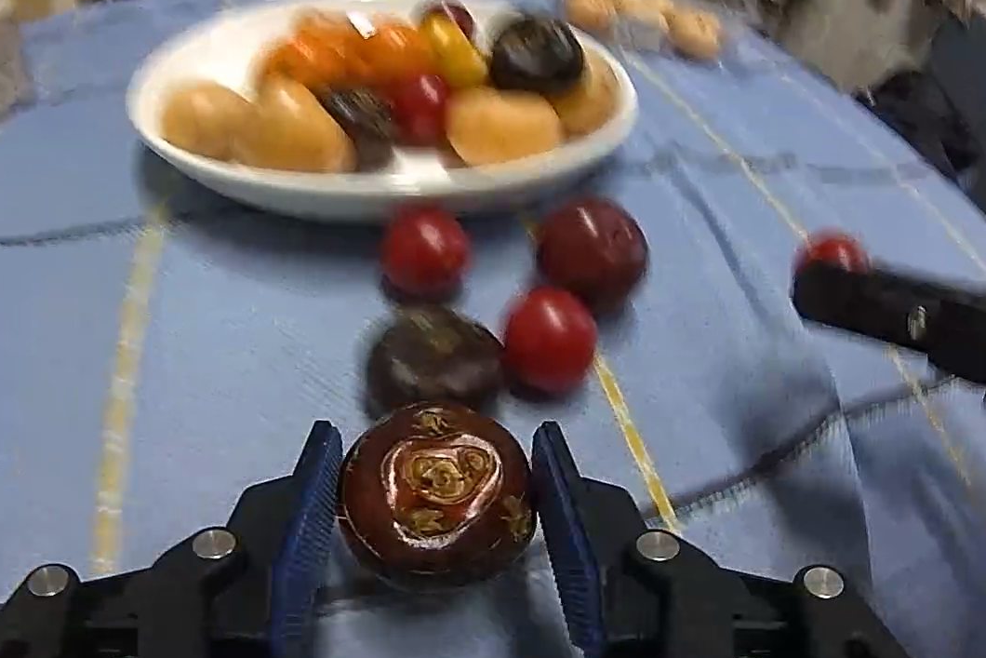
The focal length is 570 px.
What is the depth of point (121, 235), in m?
0.217
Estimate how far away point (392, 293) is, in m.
0.202
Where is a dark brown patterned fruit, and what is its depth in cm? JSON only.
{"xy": [433, 508], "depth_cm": 10.4}
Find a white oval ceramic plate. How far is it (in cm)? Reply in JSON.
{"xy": [220, 50], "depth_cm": 30.8}
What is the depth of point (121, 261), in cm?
20.6
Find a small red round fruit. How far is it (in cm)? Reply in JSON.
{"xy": [552, 331], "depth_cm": 16.0}
